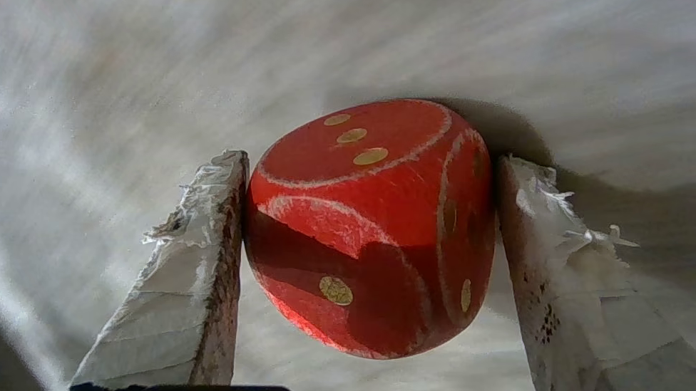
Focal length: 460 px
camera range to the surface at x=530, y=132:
11.6 cm.
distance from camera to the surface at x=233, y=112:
15.4 cm.
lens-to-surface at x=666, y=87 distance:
9.8 cm.
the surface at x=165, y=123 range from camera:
17.3 cm.
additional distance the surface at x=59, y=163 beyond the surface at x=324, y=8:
10.5 cm.
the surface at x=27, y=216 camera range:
27.2 cm.
